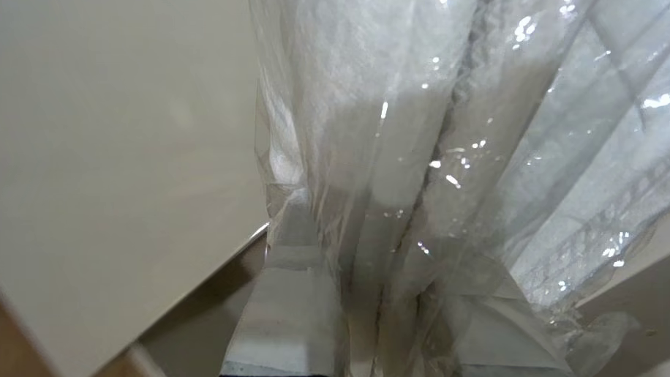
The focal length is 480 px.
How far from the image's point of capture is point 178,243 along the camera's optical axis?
390mm

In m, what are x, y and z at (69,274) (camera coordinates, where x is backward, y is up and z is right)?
(-0.429, -0.078, -0.242)

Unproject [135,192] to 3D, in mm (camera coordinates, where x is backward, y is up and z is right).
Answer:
(-396, -3, -166)

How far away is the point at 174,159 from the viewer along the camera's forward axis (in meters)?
0.381

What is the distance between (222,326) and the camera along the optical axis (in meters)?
0.589

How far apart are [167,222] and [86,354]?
0.525 feet

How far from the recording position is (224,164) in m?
0.369

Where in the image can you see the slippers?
(446, 111)

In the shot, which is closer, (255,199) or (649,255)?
(255,199)

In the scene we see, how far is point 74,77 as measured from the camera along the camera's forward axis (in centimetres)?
40.2

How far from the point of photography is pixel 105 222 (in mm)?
410

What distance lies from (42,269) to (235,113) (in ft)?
0.818

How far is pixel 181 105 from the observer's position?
0.372 meters

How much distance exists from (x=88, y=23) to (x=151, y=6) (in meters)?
0.065

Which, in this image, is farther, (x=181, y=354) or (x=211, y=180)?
(x=181, y=354)

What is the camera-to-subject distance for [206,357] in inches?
21.22

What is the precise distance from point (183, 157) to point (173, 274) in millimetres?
99
